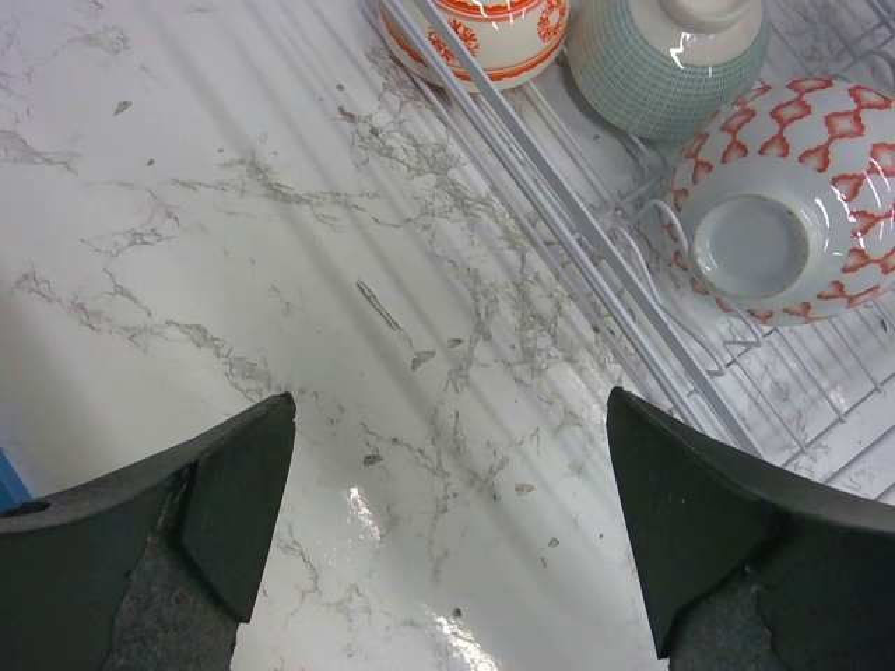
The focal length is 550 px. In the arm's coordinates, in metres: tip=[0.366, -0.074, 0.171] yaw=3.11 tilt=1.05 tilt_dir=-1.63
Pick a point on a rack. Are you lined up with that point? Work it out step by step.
Rack: at (560, 224)
Where the gripper would land, going straight down: (440, 420)
Offset right in the image ≈ 0.062 m
Offset up in the image ≈ 0.101 m
Image right, in the arm's axes = (cos(yaw), sin(yaw)) = (cos(3.11), sin(3.11)) = (-1.000, 0.032)
Image up, in the arm's axes = (-sin(yaw), cos(yaw)) = (-0.032, -1.000)
Move = offset right × image right + offset up × image up = 0.062 × (-1.000, 0.032) + 0.101 × (-0.032, -1.000) = (-0.065, -0.099) m
New position = tip + move = (0.366, -0.074) + (-0.065, -0.099) = (0.301, -0.173) m
Length of the move = √((-0.065)² + (-0.099)²) = 0.118 m
Lined up (within 0.02 m)? 0.118 ≥ 0.02, so no
